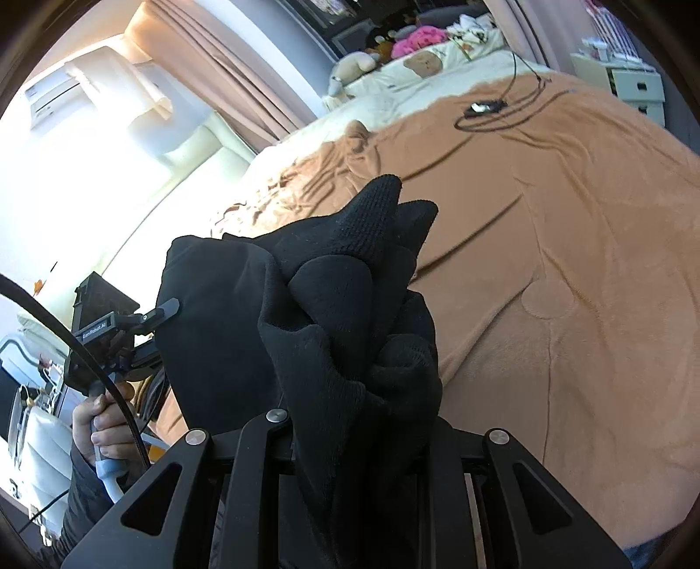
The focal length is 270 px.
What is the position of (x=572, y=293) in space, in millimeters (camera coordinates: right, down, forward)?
(188, 0, 174)

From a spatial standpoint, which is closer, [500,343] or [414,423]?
[414,423]

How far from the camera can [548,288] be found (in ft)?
0.631

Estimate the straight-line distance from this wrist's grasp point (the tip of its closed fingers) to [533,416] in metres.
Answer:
0.137

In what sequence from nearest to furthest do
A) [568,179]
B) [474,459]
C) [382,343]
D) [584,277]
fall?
[474,459], [382,343], [584,277], [568,179]

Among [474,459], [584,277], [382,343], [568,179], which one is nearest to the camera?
[474,459]

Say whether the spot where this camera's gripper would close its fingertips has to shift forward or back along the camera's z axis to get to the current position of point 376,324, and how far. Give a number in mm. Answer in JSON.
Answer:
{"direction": "back", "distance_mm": 44}

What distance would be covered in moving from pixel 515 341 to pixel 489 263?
92mm

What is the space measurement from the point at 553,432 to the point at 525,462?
0.129 m

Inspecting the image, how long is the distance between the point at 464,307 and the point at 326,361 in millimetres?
204

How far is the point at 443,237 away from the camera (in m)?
0.308

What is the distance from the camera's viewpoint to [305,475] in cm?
6.4

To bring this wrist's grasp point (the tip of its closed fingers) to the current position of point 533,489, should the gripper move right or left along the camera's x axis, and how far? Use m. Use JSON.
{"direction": "right", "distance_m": 0.045}

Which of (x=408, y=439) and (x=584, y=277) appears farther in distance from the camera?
(x=584, y=277)

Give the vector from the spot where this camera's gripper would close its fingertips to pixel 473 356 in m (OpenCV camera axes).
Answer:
(0.101, 0.015, 0.075)

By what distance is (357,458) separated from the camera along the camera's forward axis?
0.210 feet

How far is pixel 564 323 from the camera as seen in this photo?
167mm

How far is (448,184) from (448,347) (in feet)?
0.842

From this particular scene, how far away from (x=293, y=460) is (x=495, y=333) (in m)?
0.195

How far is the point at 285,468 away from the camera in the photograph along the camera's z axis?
0.066 m

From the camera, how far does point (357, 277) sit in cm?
8.3

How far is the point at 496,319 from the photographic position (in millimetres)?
210

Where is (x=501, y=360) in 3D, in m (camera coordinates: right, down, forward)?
(0.119, 0.052, 0.186)

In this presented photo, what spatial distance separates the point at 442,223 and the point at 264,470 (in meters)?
0.331

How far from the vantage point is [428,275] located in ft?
0.959

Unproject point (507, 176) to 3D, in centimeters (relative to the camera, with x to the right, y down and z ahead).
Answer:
(21.5, -15.8, 30.1)

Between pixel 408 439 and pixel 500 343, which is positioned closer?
pixel 408 439
